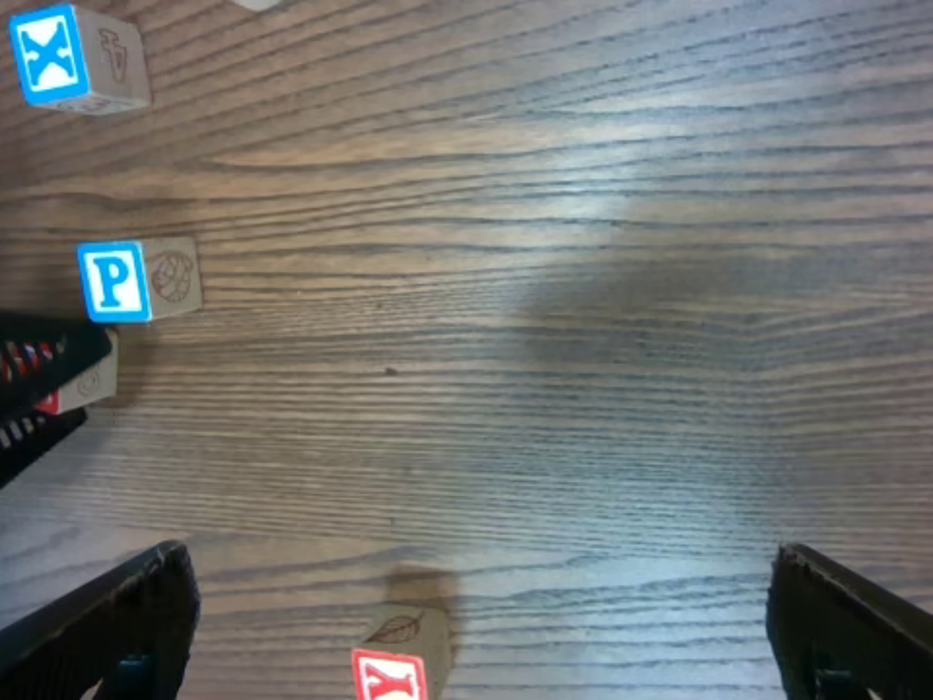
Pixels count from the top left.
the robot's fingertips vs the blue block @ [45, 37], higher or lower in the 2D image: lower
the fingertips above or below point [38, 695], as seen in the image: above
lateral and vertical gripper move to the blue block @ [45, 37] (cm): left: 15.3, up: 7.9
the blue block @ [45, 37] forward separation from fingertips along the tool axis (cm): 17.1
